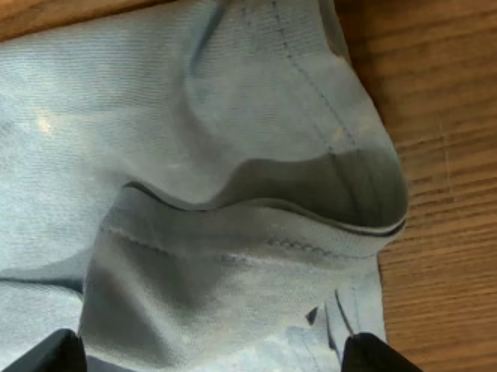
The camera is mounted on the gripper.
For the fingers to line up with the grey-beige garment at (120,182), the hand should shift 3 cm to the left.
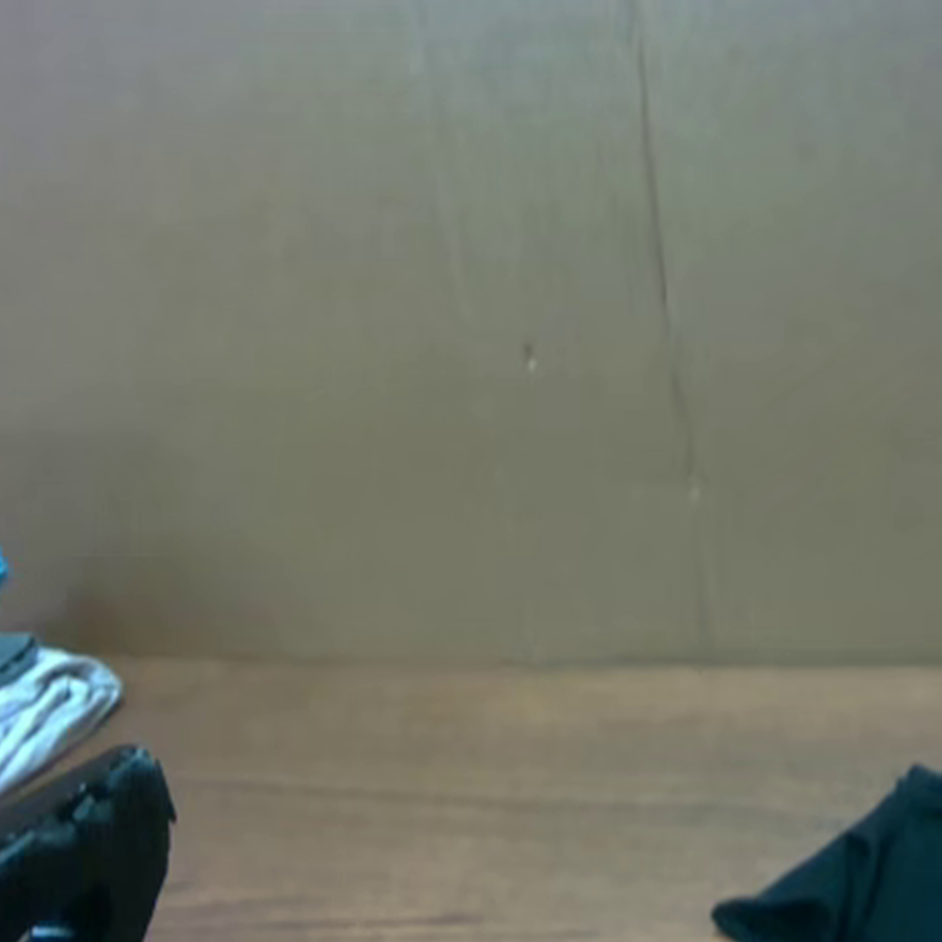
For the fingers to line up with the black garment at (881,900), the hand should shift 15 cm to the right.
